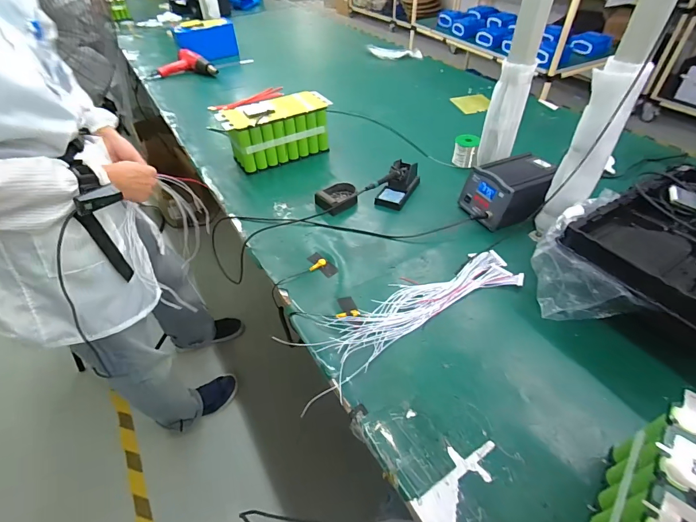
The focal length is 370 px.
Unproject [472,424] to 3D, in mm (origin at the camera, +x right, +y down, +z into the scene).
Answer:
(179, 234, 547)

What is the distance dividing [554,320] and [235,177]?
839mm

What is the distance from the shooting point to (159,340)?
129.1cm

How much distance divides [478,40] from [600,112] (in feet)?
5.055

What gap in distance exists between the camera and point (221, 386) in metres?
1.251

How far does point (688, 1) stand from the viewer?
1.848 metres

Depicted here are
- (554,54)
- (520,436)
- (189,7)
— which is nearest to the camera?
(520,436)

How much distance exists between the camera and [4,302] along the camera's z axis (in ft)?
2.080

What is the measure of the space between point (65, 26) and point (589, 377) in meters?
2.844

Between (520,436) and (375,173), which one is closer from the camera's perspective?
(520,436)

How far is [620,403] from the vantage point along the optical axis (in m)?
0.576

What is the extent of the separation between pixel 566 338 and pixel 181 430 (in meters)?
1.091

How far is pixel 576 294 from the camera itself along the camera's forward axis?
65.3cm

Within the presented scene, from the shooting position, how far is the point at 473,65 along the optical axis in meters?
2.419

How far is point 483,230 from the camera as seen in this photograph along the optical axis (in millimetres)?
823

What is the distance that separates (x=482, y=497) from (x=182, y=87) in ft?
5.754

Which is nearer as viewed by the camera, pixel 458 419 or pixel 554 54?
pixel 458 419

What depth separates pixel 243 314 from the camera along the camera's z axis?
1.441m

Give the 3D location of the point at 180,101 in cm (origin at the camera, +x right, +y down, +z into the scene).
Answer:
(-71.5, -68.2, 156.3)

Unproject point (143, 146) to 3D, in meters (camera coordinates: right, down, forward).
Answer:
(-1.054, -0.590, 1.886)

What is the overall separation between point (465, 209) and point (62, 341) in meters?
0.888

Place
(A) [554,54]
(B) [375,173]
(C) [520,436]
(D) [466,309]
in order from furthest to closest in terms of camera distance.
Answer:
(A) [554,54]
(B) [375,173]
(D) [466,309]
(C) [520,436]
